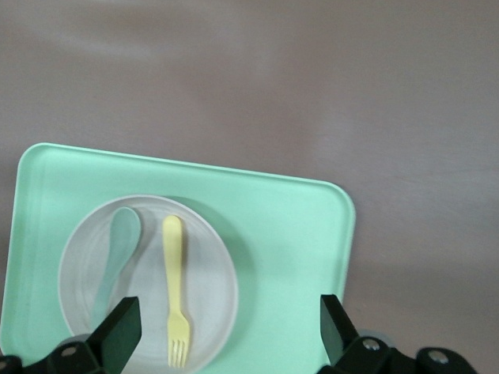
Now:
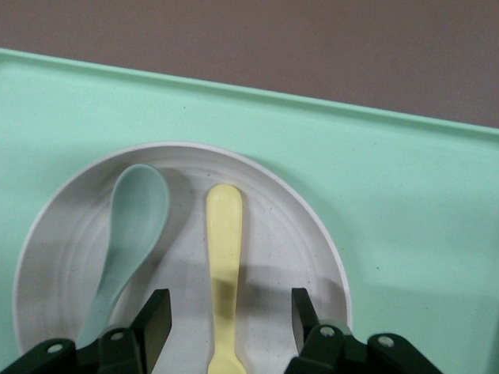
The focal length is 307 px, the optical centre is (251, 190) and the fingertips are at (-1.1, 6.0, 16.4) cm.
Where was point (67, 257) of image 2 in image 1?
[86, 260]
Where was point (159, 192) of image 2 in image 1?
[135, 222]
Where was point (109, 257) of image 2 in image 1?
[109, 258]
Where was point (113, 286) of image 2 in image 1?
[112, 274]
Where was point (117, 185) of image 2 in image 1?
[112, 218]
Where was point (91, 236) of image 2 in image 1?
[99, 247]
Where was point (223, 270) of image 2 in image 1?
[172, 263]
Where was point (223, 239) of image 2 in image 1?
[171, 246]
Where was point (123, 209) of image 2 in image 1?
[116, 231]
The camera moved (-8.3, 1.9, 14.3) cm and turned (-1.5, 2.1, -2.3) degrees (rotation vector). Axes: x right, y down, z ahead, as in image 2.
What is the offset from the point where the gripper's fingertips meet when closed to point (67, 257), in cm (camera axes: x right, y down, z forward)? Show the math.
In image 1: (86, 260)
Lens distortion: small, but the point shifts too little to triangulate reliably
Estimated depth ~ 19.5 cm
Right of the camera = (x - centre x) * depth / focal length = (67 - 251) * 19.5 / 307 = -11.7 cm
Down from the camera = (y - centre y) * depth / focal length = (257 - 190) * 19.5 / 307 = 4.3 cm
From the fingertips = (right, down, depth) - fingertips = (-11.7, 4.3, 19.5) - (-1.1, 6.0, 16.4) = (-10.6, -1.7, 3.1) cm
Between the fingers? no
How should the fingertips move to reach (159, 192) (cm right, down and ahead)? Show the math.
In image 1: (135, 222)
Lens distortion: small
Without the rotation = (135, 222) rotated by (1.5, -2.1, 2.3) degrees = (121, 209)
Parallax in x = 121 - 159 = -38 px
Pixels from centre = 121 - 251 = -130 px
Depth = (focal length * move right - pixels from centre * move ahead) / parallax = (307 * (-8.3) - (-130) * 14.3) / (-38) = (-2548.1 - (-1859)) / (-38) = -689.1 / (-38) = 18.1 cm
Right of the camera = (x - centre x) * depth / focal length = (159 - 251) * 18.1 / 307 = -5.4 cm
Down from the camera = (y - centre y) * depth / focal length = (192 - 190) * 18.1 / 307 = 0.1 cm
From the fingertips = (right, down, depth) - fingertips = (-5.4, 0.1, 18.1) - (-1.1, 6.0, 16.4) = (-4.3, -5.9, 1.7) cm
Between the fingers? no
